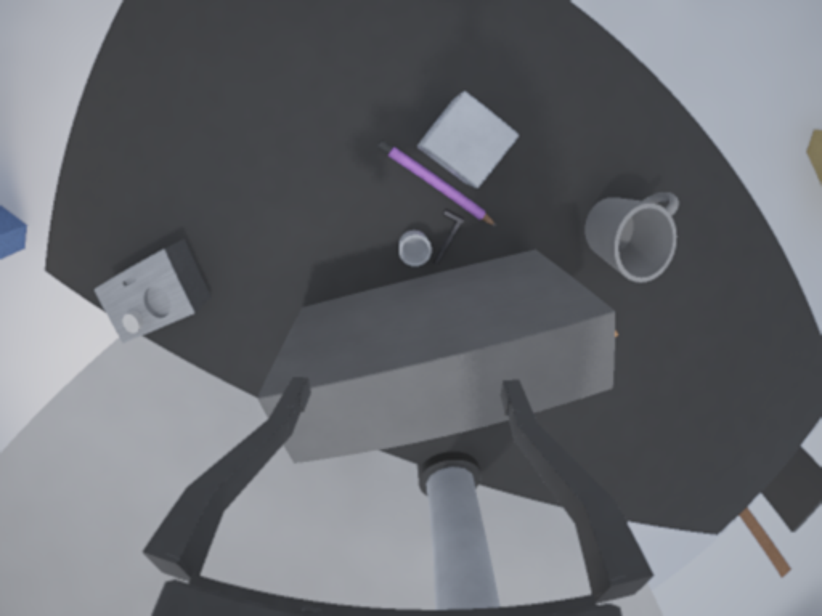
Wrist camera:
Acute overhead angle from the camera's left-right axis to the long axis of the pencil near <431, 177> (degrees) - 35 degrees
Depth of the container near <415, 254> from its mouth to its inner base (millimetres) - 20 millimeters
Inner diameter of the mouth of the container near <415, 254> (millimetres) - 26 millimeters
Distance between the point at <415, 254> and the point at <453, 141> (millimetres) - 126 millimeters
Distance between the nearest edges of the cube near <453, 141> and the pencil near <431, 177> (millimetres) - 11 millimeters
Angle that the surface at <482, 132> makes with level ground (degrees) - 0 degrees
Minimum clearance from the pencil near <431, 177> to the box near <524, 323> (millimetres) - 35 millimeters
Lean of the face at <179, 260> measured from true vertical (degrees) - 1 degree
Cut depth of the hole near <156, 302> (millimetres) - 8 millimeters
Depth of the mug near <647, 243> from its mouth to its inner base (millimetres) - 69 millimeters
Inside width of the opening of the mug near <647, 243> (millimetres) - 71 millimeters
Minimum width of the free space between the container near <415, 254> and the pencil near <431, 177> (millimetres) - 45 millimeters
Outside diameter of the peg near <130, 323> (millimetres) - 23 millimeters
